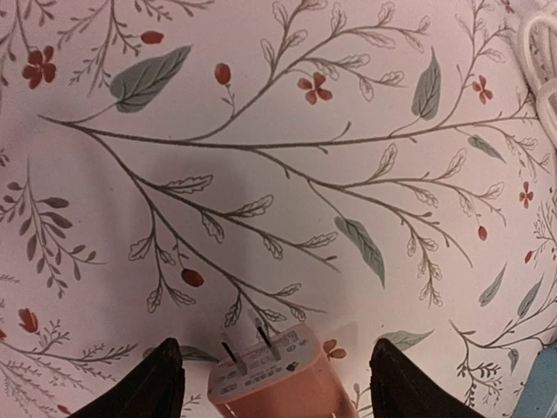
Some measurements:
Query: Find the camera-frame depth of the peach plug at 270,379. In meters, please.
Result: 0.082
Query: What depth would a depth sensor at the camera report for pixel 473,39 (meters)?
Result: 0.109
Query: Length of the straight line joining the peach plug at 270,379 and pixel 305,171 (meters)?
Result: 0.070
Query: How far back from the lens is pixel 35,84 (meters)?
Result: 0.084
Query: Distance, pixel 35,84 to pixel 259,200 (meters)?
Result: 0.102
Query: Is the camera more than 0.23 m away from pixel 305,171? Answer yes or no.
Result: No.
